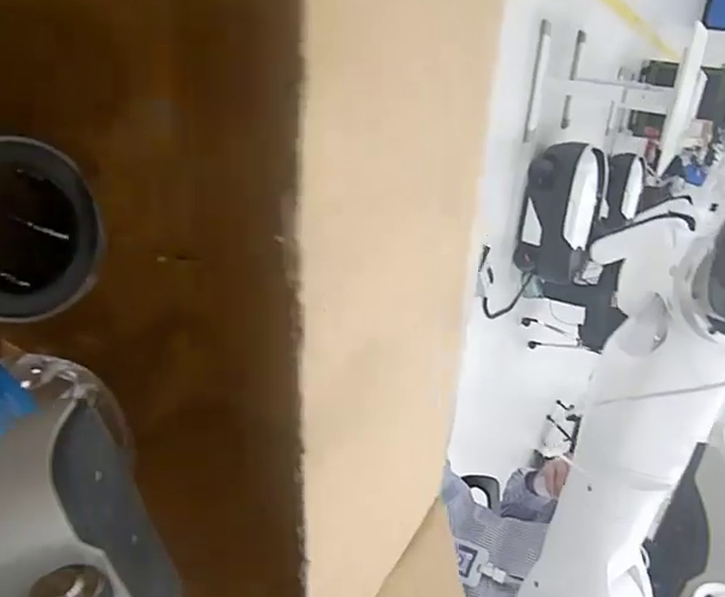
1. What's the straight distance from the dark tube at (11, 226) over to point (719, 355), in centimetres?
41.0 centimetres
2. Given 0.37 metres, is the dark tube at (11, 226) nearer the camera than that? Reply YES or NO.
YES
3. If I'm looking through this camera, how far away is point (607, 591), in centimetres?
I'd estimate 43.9 centimetres.
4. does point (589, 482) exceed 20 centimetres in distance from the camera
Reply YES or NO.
YES
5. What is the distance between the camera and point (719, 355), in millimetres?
Roughly 382 millimetres.
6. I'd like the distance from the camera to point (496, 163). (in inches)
I'd say 100.8 inches.
